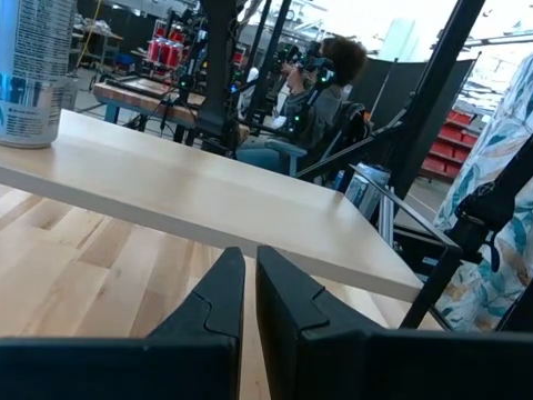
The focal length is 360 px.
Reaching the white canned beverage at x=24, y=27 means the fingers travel 129 mm left, 83 mm up and 151 mm forward.
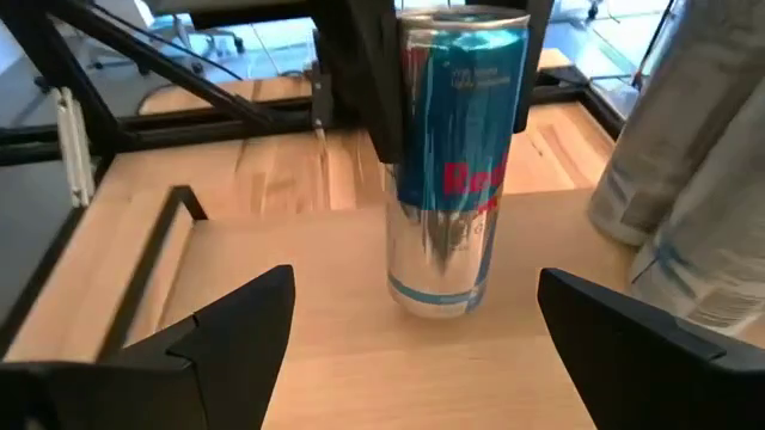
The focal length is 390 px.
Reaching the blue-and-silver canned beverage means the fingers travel 13 mm right, 64 mm up and 41 mm forward.
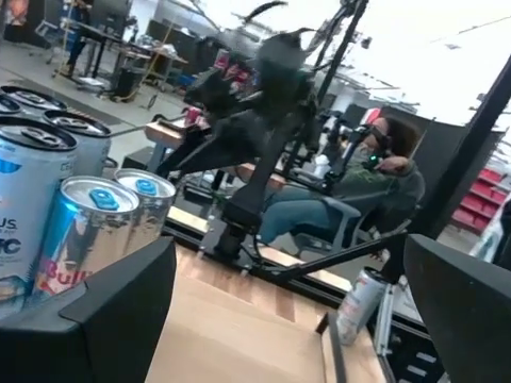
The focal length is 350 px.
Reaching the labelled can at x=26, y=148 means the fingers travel 155 mm left, 9 mm up and 115 mm forward.
